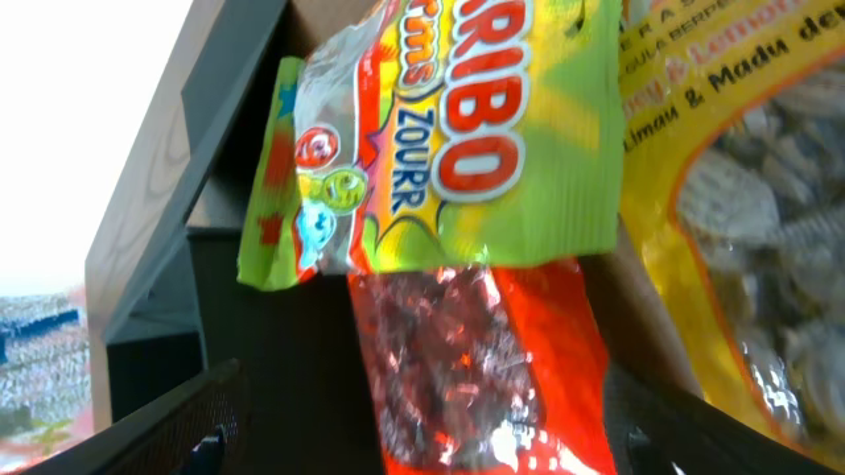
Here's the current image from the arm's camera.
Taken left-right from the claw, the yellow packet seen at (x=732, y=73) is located 66 millimetres right.
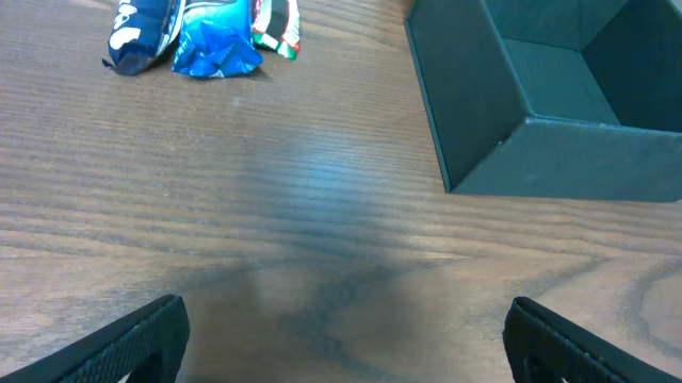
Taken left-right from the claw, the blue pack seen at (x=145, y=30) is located 118 millimetres left.
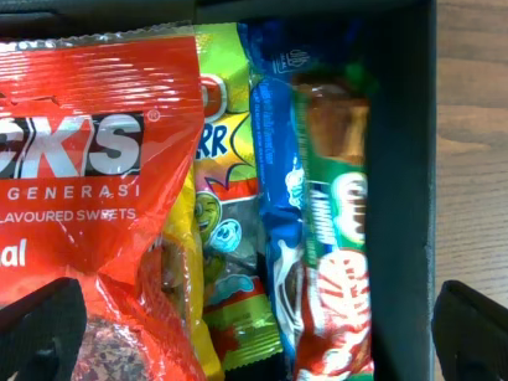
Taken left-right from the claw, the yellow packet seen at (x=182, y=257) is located 28 millimetres left.
